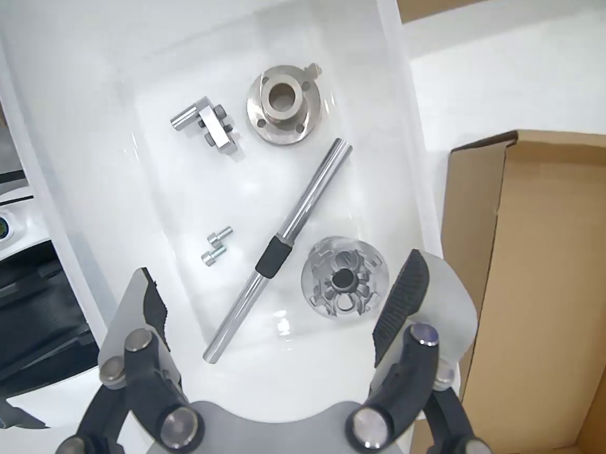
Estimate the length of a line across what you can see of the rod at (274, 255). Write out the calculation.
Real size ≈ 24.4 cm
Opposite edges: (210, 363), (344, 140)
Size in the image = √((344 − 210)² + (363 − 140)²) = 260 px
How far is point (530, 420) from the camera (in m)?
0.244
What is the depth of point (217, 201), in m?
0.224
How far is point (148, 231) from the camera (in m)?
0.231
